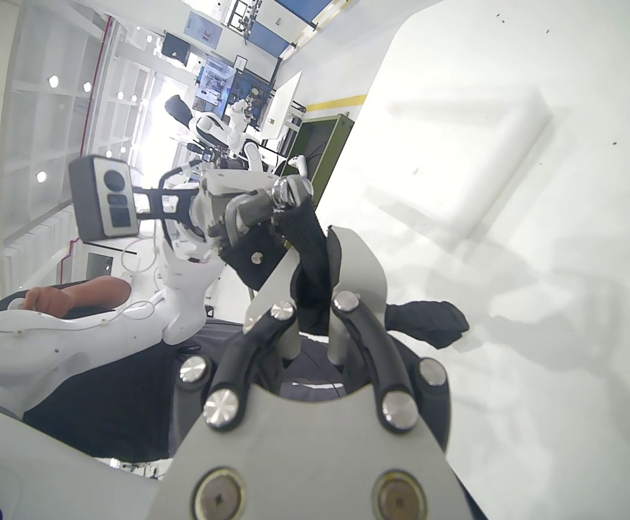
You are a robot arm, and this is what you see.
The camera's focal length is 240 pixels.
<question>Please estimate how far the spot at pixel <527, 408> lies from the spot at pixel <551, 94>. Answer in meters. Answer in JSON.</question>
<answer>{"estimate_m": 0.32}</answer>
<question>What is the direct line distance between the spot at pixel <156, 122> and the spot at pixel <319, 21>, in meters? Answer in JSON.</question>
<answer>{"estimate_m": 4.08}</answer>
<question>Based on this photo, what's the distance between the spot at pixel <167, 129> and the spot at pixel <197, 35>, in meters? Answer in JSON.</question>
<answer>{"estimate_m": 2.08}</answer>
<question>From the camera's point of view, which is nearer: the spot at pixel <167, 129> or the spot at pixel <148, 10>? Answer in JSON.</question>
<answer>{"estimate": "spot at pixel <148, 10>"}</answer>
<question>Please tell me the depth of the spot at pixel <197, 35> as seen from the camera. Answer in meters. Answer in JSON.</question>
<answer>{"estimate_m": 4.58}</answer>
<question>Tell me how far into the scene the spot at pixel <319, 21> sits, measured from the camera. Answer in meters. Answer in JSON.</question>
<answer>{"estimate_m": 3.85}</answer>
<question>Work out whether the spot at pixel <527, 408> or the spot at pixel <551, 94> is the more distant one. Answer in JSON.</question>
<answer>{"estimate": "spot at pixel <551, 94>"}</answer>
